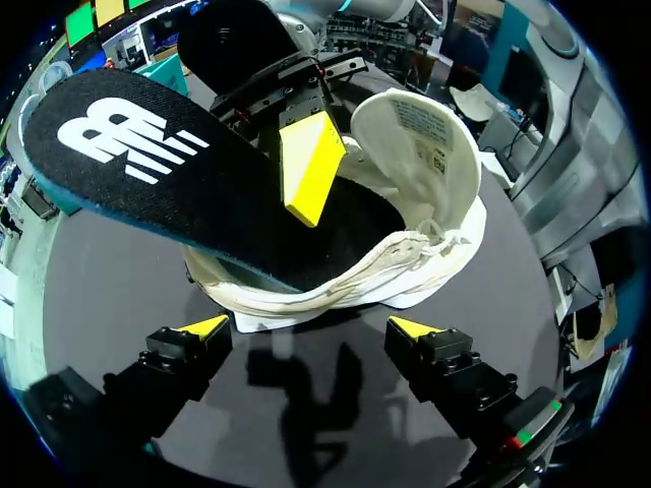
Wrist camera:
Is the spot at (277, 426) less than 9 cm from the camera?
No
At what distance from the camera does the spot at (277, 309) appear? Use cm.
11.7
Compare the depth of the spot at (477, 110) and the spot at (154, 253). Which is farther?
spot at (477, 110)
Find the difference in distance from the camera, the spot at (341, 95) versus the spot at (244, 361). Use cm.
22.4
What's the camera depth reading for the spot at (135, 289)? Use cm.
18.4
